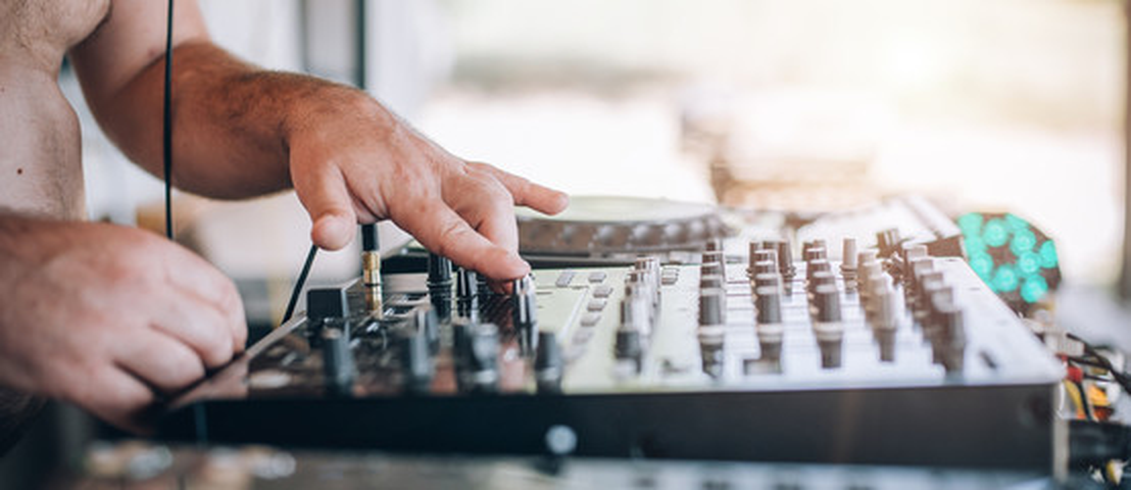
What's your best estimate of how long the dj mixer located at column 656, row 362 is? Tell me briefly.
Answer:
It's about 390 mm long.
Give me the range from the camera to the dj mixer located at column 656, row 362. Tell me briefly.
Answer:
The dj mixer located at column 656, row 362 sits about 698 mm away.
